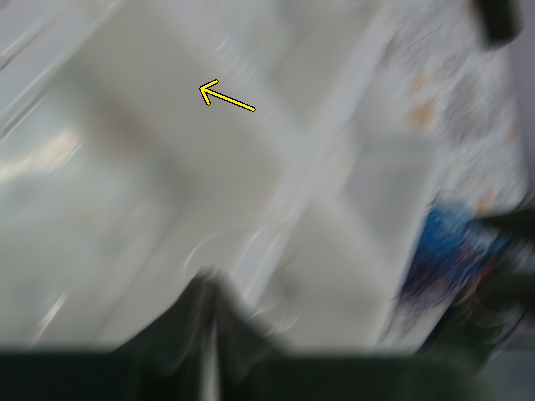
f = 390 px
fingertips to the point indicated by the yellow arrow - 86 mm.
